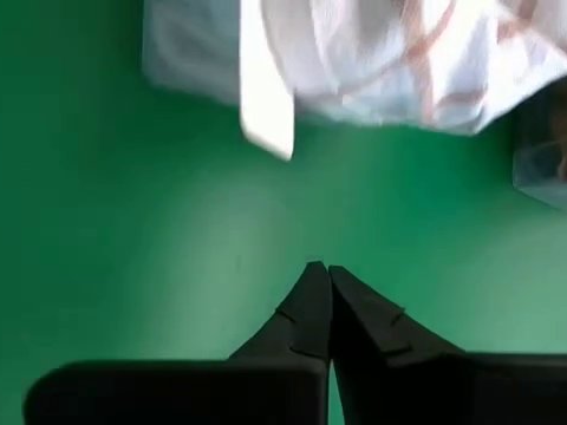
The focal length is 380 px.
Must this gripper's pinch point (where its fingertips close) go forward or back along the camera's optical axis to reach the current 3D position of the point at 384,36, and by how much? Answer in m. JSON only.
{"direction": "forward", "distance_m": 0.033}

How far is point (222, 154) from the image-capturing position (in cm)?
26.4

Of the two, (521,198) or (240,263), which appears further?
(521,198)

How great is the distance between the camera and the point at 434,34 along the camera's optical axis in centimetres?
14.7

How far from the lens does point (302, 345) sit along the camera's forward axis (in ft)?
0.201

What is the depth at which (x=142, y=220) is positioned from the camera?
0.236m

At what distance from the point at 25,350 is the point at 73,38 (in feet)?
0.587

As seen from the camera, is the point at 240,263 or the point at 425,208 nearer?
the point at 240,263

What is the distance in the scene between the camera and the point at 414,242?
339 mm

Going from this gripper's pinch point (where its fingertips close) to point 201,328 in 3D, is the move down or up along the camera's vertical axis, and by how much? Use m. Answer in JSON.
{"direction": "down", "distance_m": 0.056}

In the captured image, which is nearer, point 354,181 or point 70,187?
point 70,187

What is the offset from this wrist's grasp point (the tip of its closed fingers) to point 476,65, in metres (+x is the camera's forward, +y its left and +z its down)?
(0.048, -0.068, -0.080)

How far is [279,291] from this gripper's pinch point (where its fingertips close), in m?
0.169

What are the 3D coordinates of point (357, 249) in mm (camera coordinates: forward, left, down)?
(309, -60, 30)

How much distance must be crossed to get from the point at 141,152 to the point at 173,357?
128 millimetres

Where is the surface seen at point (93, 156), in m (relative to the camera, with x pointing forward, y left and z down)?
(0.227, 0.112, -0.033)

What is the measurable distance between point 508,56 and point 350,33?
78mm

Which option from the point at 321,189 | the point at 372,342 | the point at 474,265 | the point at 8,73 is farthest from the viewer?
the point at 474,265

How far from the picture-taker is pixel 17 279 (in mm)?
203

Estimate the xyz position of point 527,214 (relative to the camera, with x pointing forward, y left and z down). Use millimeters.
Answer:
(425, -277, 2)

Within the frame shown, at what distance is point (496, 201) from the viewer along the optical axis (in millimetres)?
401

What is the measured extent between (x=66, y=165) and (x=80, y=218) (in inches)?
1.24

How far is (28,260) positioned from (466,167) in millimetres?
375

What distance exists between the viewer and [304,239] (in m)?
0.287

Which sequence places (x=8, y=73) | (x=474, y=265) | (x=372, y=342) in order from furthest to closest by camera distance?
(x=474, y=265)
(x=8, y=73)
(x=372, y=342)

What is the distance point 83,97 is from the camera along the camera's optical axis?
22.7 centimetres
